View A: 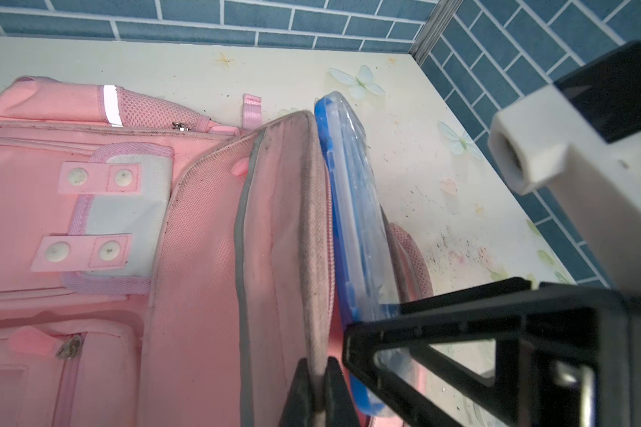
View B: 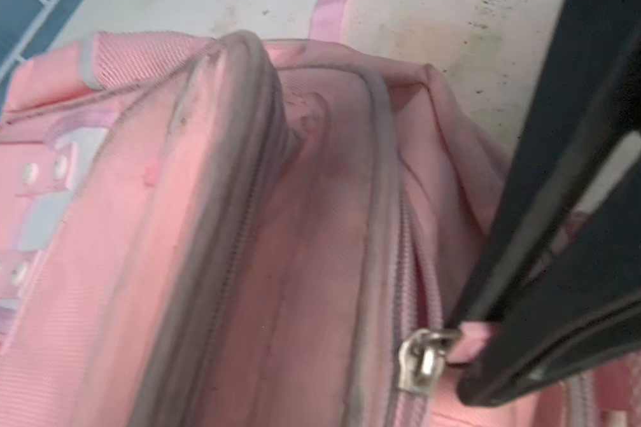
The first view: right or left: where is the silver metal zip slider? left
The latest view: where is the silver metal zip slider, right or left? right
